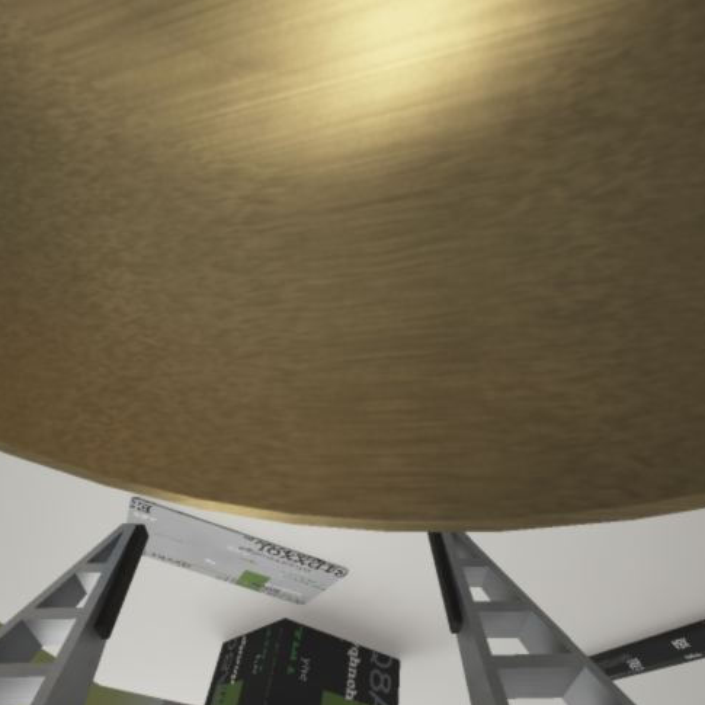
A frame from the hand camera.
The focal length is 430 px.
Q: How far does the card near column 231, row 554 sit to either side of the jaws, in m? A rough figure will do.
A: The left/right displacement of the card near column 231, row 554 relative to the tool tip is 0.03 metres to the left.
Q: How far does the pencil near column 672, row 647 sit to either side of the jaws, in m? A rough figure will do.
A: The left/right displacement of the pencil near column 672, row 647 relative to the tool tip is 0.13 metres to the right.
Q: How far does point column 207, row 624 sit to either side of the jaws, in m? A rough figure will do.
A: The left/right displacement of point column 207, row 624 relative to the tool tip is 0.06 metres to the left.
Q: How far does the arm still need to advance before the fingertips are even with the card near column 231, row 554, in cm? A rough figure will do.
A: The forward offset of the card near column 231, row 554 from the gripper's fingertips along the gripper's axis is 3 centimetres.
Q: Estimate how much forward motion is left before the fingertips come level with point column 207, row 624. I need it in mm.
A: Looking down the gripper's axis, the fingertips are behind point column 207, row 624 by 56 millimetres.
